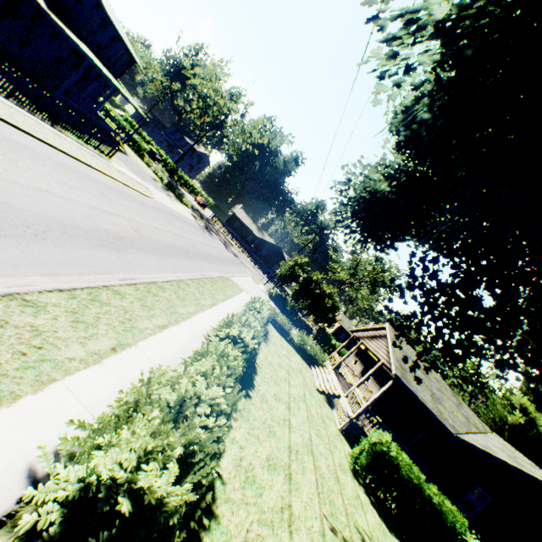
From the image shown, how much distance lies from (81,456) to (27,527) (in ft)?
2.20

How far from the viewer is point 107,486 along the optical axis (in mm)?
3076

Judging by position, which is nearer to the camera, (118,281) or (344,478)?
(118,281)

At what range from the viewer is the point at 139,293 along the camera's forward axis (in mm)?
8844

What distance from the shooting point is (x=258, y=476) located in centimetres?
687

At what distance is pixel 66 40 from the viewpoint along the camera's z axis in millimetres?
22594

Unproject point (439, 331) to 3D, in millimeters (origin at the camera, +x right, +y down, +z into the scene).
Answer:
(4119, 1484, 6641)

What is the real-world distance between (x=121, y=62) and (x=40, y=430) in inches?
1545

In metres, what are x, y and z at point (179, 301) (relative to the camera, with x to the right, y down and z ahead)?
(-3.71, 1.21, 10.93)

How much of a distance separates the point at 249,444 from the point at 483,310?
21.8 feet

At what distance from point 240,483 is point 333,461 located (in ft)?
22.7

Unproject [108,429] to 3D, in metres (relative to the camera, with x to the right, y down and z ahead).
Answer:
(-2.54, 2.49, 4.24)

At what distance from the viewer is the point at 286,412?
37.3ft

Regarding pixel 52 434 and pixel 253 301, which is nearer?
pixel 52 434

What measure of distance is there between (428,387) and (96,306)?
1800 centimetres

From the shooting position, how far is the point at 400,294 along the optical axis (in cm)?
784

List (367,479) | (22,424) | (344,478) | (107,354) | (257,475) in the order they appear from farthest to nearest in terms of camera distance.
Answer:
(367,479)
(344,478)
(257,475)
(107,354)
(22,424)

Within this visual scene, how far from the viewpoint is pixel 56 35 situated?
21562mm

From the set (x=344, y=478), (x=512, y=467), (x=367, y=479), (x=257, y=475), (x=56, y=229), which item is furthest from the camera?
(x=512, y=467)

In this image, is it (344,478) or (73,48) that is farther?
(73,48)

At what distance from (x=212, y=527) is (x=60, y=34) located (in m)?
33.1

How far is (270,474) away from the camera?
730cm

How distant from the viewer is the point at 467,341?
603 cm
